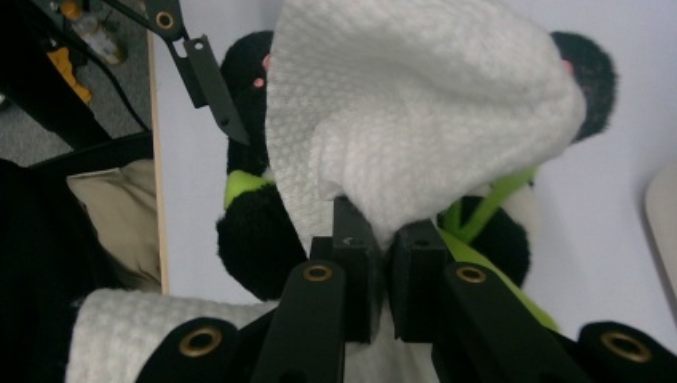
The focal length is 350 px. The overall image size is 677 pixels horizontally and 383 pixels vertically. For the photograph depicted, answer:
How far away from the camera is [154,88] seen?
268 millimetres

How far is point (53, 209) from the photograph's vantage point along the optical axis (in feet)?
1.007

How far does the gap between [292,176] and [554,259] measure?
19.9cm

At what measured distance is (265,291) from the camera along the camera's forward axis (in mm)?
124

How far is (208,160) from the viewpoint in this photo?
249 millimetres

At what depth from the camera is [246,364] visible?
0.056 meters

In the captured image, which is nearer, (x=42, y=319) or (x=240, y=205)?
(x=240, y=205)

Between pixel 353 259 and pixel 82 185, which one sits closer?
pixel 353 259

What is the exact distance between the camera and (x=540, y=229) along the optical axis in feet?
0.744

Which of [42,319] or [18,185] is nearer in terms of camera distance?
[42,319]

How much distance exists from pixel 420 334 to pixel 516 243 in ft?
0.244

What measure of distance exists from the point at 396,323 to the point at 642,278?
0.735 ft

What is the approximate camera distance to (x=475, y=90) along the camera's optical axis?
0.076 meters

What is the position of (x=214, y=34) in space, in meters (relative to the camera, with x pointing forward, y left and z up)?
(0.281, 0.101, 0.128)

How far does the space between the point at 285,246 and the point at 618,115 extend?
0.883 feet

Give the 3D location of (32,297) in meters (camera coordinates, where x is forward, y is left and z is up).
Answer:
(0.263, 0.233, -0.081)

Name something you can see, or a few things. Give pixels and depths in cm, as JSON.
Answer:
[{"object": "white wipe", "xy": [414, 102], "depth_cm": 8.4}]

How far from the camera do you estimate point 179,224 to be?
0.236m
